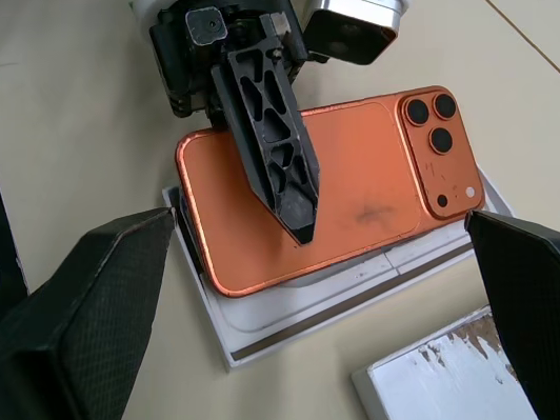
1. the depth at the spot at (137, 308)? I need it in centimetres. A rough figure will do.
roughly 8cm
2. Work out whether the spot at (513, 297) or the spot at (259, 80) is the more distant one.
the spot at (259, 80)
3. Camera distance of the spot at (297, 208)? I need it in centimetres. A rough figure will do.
roughly 16cm
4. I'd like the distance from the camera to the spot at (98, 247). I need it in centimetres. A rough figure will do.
roughly 7cm
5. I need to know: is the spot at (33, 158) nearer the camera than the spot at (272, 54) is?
no
